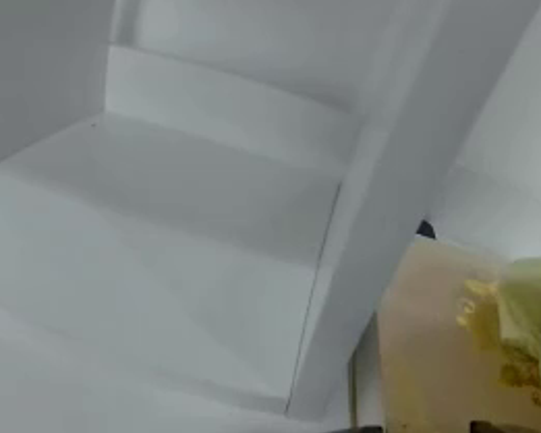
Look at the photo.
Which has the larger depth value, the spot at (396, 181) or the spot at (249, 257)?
the spot at (249, 257)

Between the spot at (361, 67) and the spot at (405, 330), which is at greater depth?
the spot at (361, 67)

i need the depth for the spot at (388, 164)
around 0.063 metres

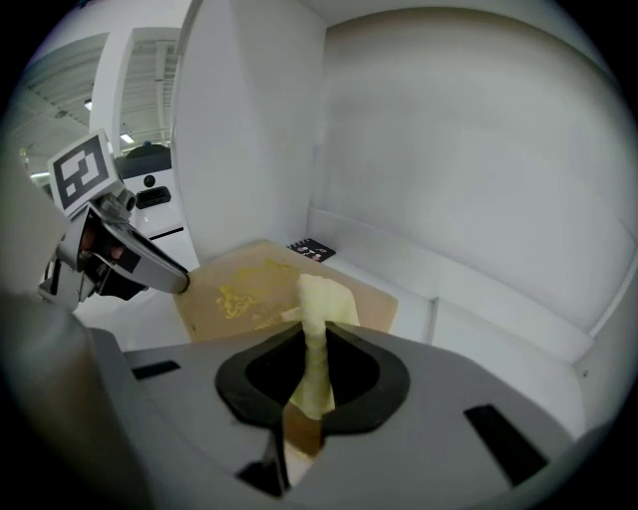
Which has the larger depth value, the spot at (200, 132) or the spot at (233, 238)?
the spot at (233, 238)

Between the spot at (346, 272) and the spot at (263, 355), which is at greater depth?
the spot at (346, 272)

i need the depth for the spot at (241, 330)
around 0.109 metres

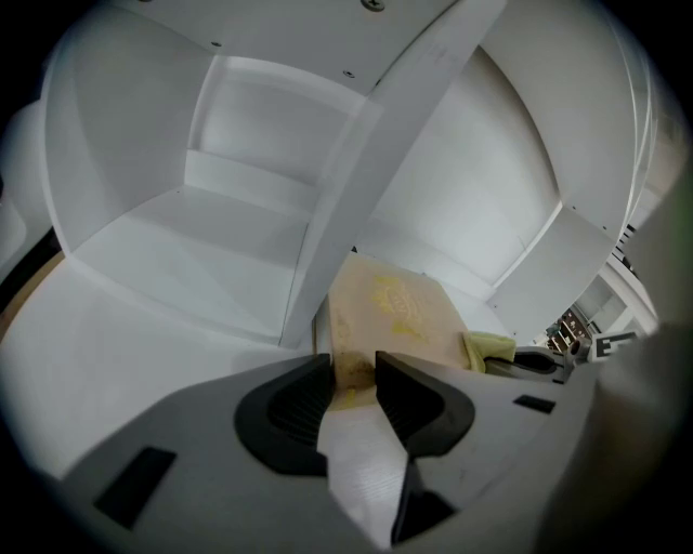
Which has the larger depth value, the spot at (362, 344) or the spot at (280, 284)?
the spot at (280, 284)

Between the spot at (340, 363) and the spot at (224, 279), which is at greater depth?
the spot at (224, 279)

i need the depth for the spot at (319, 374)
around 0.086 metres

